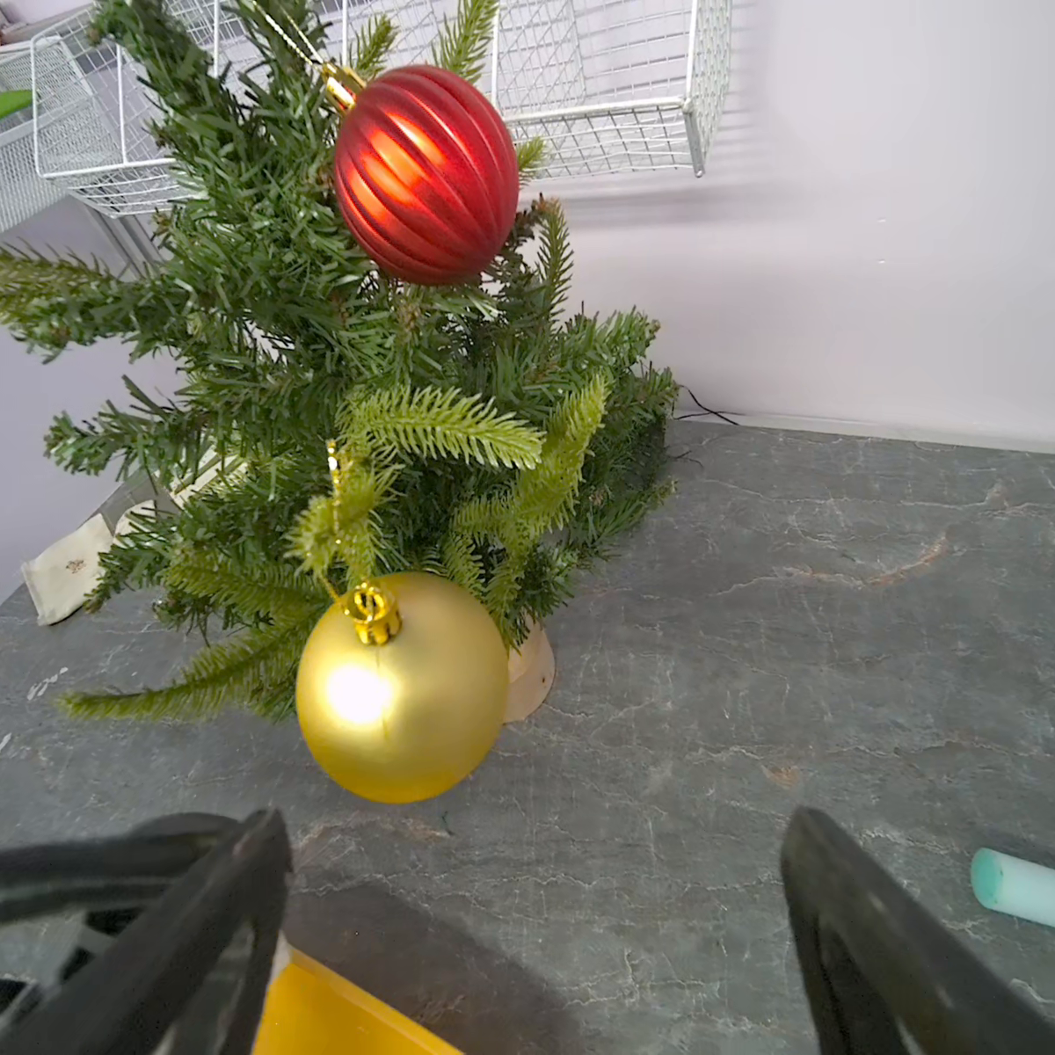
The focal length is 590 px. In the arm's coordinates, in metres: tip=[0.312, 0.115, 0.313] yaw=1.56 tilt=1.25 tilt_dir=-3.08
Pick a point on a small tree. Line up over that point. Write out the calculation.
Small tree: at (411, 426)
Where the gripper would land: (658, 1050)
Offset right in the image ≈ -0.044 m
Offset up in the image ≈ 0.129 m
Image right, in the arm's axes = (cos(yaw), sin(yaw)) = (cos(1.56), sin(1.56)) = (0.011, 1.000)
Image up, in the arm's axes = (-sin(yaw), cos(yaw)) = (-1.000, 0.011)
Move = offset right · image right + offset up · image up = -0.044 · (0.011, 1.000) + 0.129 · (-1.000, 0.011) = (-0.129, -0.043) m
Target = tip + move = (0.312, 0.115) + (-0.129, -0.043) = (0.183, 0.072) m
Distance to move = √((-0.129)² + (-0.043)²) = 0.136 m
Lined up to begin with (within 0.02 m)? 0.136 ≥ 0.02, so no
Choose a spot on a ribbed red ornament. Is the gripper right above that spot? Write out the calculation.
Ribbed red ornament: at (429, 170)
Where the gripper would land: (658, 1050)
Offset right in the image ≈ -0.019 m
Offset up in the image ≈ 0.148 m
Image right, in the arm's axes = (cos(yaw), sin(yaw)) = (cos(1.56), sin(1.56)) = (0.011, 1.000)
Image up, in the arm's axes = (-sin(yaw), cos(yaw)) = (-1.000, 0.011)
Move = offset right · image right + offset up · image up = -0.019 · (0.011, 1.000) + 0.148 · (-1.000, 0.011) = (-0.148, -0.017) m
Target = tip + move = (0.312, 0.115) + (-0.148, -0.017) = (0.164, 0.098) m
Distance to move = √((-0.148)² + (-0.017)²) = 0.149 m
Lined up (within 0.02 m)? 0.149 ≥ 0.02, so no
